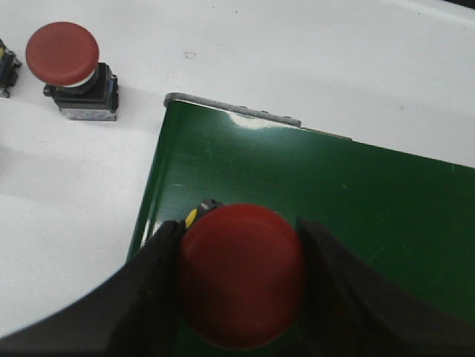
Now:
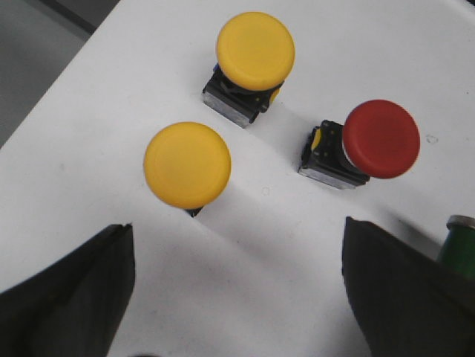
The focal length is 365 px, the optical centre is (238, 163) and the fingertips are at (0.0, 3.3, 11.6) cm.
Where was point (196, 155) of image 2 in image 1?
out of view
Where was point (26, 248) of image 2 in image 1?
out of view
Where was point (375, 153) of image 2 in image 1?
[52, 65]
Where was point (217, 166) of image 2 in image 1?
out of view
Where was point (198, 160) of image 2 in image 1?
out of view
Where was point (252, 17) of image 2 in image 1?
out of view
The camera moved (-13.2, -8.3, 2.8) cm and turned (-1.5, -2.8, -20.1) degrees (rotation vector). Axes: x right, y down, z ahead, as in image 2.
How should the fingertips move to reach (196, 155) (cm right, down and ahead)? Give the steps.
Same point in image 1: out of view, so can't triangulate
Depth: about 16.0 cm
Right of the camera = (x - centre x) * depth / focal length = (196 - 238) * 16.0 / 365 = -1.8 cm
Down from the camera = (y - centre y) * depth / focal length = (155 - 163) * 16.0 / 365 = -0.4 cm
From the fingertips = (right, down, depth) - fingertips = (-1.8, -0.4, 16.0) - (0.0, 3.3, 11.6) = (-1.8, -3.7, 4.4) cm
Is that point where the fingertips would close? no
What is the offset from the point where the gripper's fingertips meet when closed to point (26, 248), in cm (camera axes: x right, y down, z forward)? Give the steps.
Same point in image 1: out of view, so can't triangulate
Depth: about 21.1 cm
Right of the camera: about -12.1 cm
Down from the camera: about 4.9 cm
From the fingertips = (right, down, depth) - fingertips = (-12.1, 4.9, 21.1) - (0.0, 3.3, 11.6) = (-12.1, 1.6, 9.5) cm
Is that point where the fingertips would close? no
